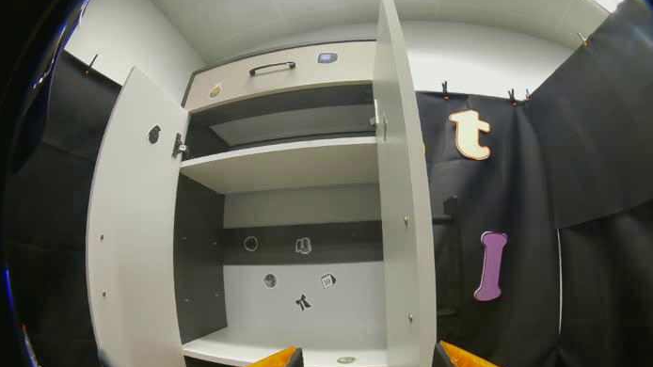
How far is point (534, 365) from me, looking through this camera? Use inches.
26.3 inches
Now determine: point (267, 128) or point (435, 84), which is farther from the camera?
point (435, 84)
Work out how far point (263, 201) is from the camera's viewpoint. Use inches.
32.1 inches
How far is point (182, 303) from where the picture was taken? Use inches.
22.1 inches
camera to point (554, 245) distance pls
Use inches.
32.6 inches
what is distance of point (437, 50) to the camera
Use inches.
49.8 inches
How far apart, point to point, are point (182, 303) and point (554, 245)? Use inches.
50.9 inches
